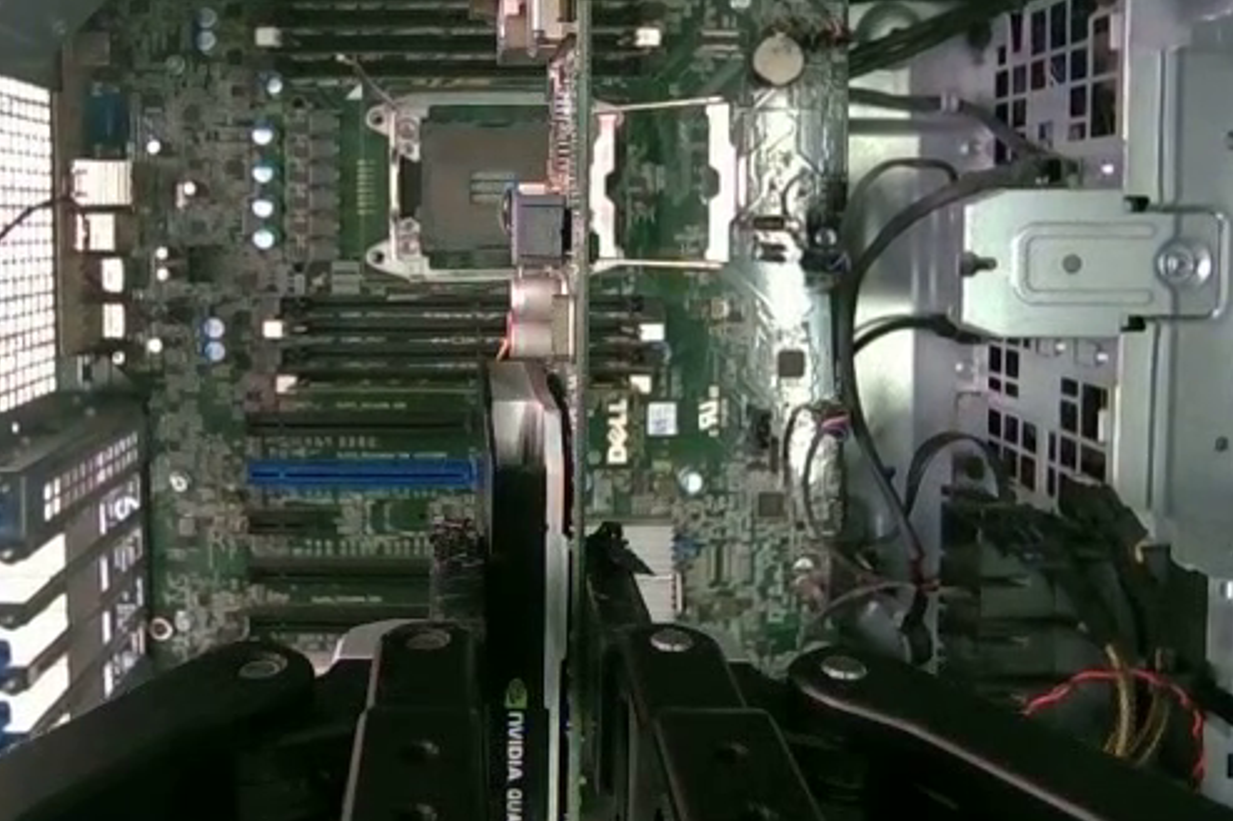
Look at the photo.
depth order the motherboard @ (325, 131) vs the smooth grey metal bracket @ (1064, 260) - farther = motherboard
the smooth grey metal bracket @ (1064, 260) - width (centimeters) = 5
length of the smooth grey metal bracket @ (1064, 260) (centimeters) = 8
